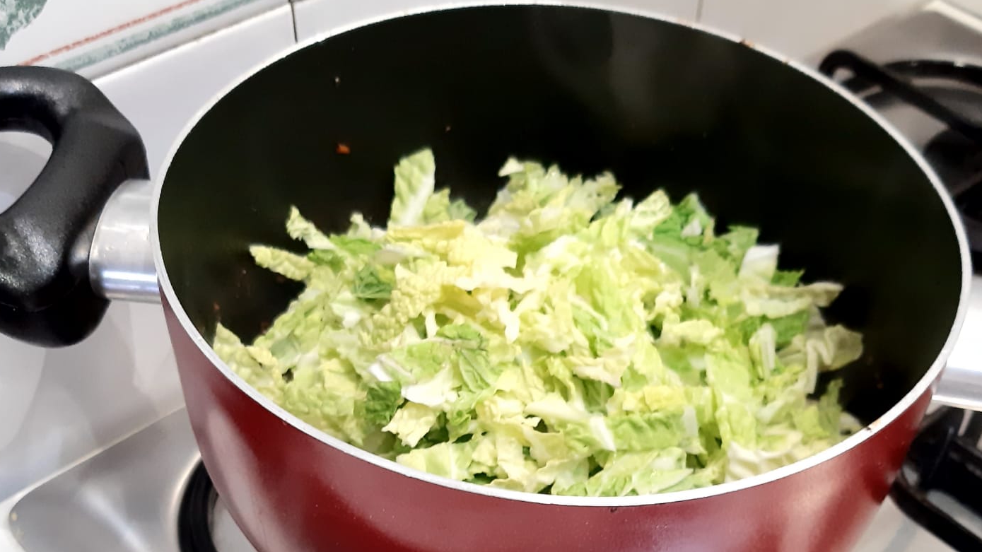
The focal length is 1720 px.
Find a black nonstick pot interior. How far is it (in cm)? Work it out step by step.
Pixel: (577, 128)
Edges: (199, 123), (939, 196)
Size in the image = √((939 - 199)² + (196 - 123)²) = 744 px
True size ≈ 24.2 cm
Depth = focal length · true size / size in the image = 1720 · 24.2 / 744 = 55.9 cm
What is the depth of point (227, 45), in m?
0.54
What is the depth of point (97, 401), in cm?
58.0
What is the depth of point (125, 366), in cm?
58.1
